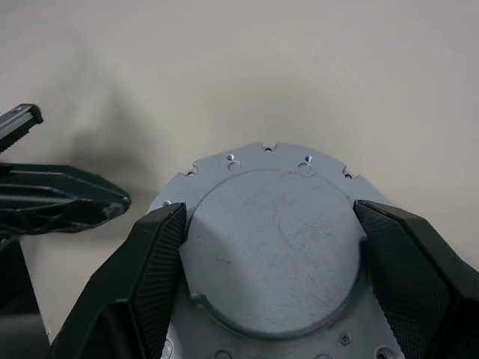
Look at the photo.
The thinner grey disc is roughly 5.2 cm across.
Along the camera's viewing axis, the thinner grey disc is 8.8 cm out.
